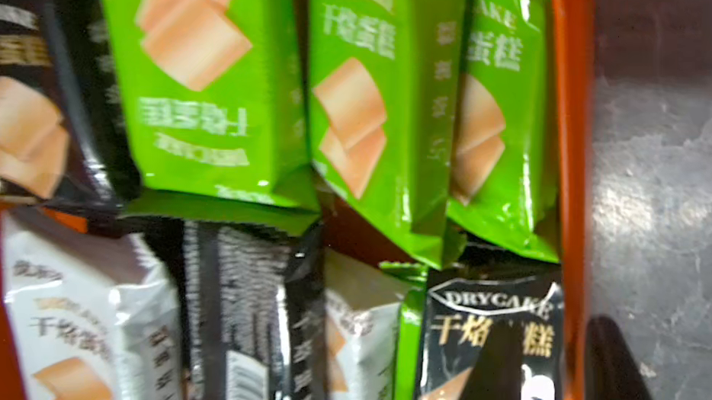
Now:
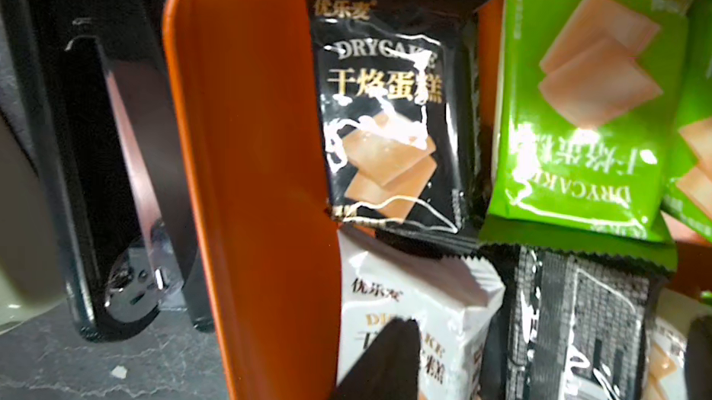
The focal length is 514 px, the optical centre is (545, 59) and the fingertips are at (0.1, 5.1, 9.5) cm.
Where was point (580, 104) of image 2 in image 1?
[184, 62]
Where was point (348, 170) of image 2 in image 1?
out of view
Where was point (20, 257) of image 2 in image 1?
out of view
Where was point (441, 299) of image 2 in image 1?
[94, 277]
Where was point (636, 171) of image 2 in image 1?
[248, 132]
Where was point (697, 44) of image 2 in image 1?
out of view
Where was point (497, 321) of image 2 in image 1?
[179, 302]
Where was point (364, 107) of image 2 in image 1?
out of view
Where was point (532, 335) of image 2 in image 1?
[202, 313]
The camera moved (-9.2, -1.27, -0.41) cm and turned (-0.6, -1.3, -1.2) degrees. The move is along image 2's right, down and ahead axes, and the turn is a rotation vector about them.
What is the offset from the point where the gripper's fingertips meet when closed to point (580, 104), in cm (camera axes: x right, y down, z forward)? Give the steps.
Match in image 1: (184, 62)
Lens distortion: small
With the camera's turn undone = (184, 62) rotated by (0.6, 1.3, 1.2) degrees = (201, 49)
Disparity in x = 201 - 580 = -379 px
Pixels from centre = 201 - 545 = -344 px
Depth = (focal length * move right - pixels from centre * move ahead) / disparity = (514 * (-9.2) - (-344) * (-0.41)) / (-379) = (-4728.8 - 141.04) / (-379) = -4869.84 / (-379) = 12.8 cm
Right of the camera = (x - centre x) * depth / focal length = (580 - 545) * 12.8 / 514 = 0.9 cm
Down from the camera = (y - centre y) * depth / focal length = (104 - 59) * 12.8 / 514 = 1.1 cm
Offset = (right, down, depth) - fingertips = (0.9, 1.1, 12.8) - (0.1, 5.1, 9.5) = (0.8, -4.0, 3.3) cm
Between the fingers? no
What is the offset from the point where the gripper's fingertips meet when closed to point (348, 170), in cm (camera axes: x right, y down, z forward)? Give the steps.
Match in image 1: out of view, so can't triangulate
Estimated depth: about 14.4 cm
Right of the camera: about -5.5 cm
Down from the camera: about 2.9 cm
Offset = (right, down, depth) - fingertips = (-5.5, 2.9, 14.4) - (0.1, 5.1, 9.5) = (-5.6, -2.2, 4.9) cm
Between the fingers? no
